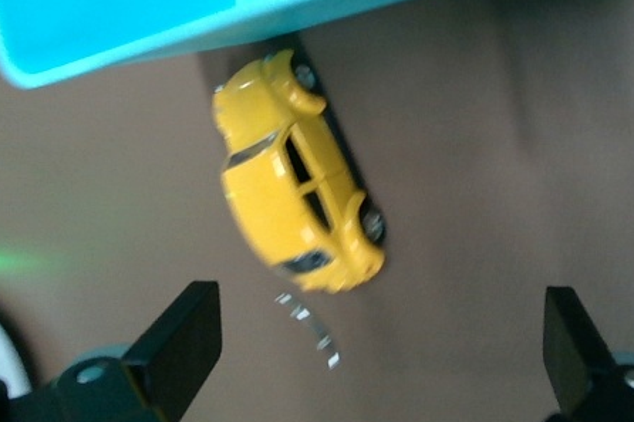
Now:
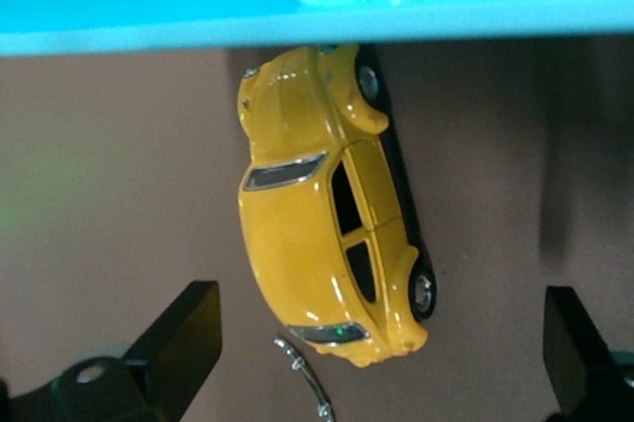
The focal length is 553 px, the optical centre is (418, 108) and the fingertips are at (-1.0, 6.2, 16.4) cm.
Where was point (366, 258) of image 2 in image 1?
[320, 200]
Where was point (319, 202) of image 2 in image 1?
[278, 165]
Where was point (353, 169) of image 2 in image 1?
[301, 138]
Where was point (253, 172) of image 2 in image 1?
[232, 157]
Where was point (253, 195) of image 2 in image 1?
[232, 171]
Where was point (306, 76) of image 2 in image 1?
[258, 80]
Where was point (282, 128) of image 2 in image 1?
[246, 120]
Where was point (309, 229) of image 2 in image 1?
[273, 186]
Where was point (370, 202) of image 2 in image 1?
[318, 160]
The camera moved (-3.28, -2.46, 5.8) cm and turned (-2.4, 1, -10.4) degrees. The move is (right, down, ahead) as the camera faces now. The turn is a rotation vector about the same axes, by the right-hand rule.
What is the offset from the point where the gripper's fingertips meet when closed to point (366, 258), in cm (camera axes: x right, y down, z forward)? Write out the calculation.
Same point in image 1: (320, 200)
Lens distortion: small
With the camera's turn undone = (320, 200) rotated by (2.4, -1, 10.4) degrees = (298, 157)
Parallax in y = 157 − 258 = -101 px
Pixels from centre = 157 − 108 = 49 px
Depth = (focal length × move down − pixels from centre × move ahead) ÷ parallax = (553 × (-2.46) − 49 × 5.8) ÷ (-101) = (-1360.38 − 284.2) ÷ (-101) = -1644.58 ÷ (-101) = 16.3 cm
Right of the camera = (x − centre x) × depth ÷ focal length = (366 − 418) × 16.3 ÷ 553 = -1.5 cm
Down from the camera = (y − centre y) × depth ÷ focal length = (258 − 108) × 16.3 ÷ 553 = 4.4 cm
From the fingertips = (right, down, depth) − fingertips = (-1.5, 4.4, 16.3) − (-1.0, 6.2, 16.4) = (-0.5, -1.8, -0.1) cm
Between the fingers? no
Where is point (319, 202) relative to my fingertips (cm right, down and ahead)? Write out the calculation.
Same point in image 1: (278, 165)
Lens distortion: small
With the camera's turn undone = (278, 165) rotated by (2.4, -1, 10.4) degrees = (262, 115)
Parallax in y = 115 − 202 = -87 px
Pixels from centre = 115 − 108 = 7 px
Depth = (focal length × move down − pixels from centre × move ahead) ÷ parallax = (553 × (-2.46) − 7 × 5.8) ÷ (-87) = (-1360.38 − 40.6) ÷ (-87) = -1400.98 ÷ (-87) = 16.1 cm
Right of the camera = (x − centre x) × depth ÷ focal length = (319 − 418) × 16.1 ÷ 553 = -2.9 cm
Down from the camera = (y − centre y) × depth ÷ focal length = (202 − 108) × 16.1 ÷ 553 = 2.7 cm
From the fingertips = (right, down, depth) − fingertips = (-2.9, 2.7, 16.1) − (-1.0, 6.2, 16.4) = (-1.9, -3.5, -0.3) cm
Between the fingers? no
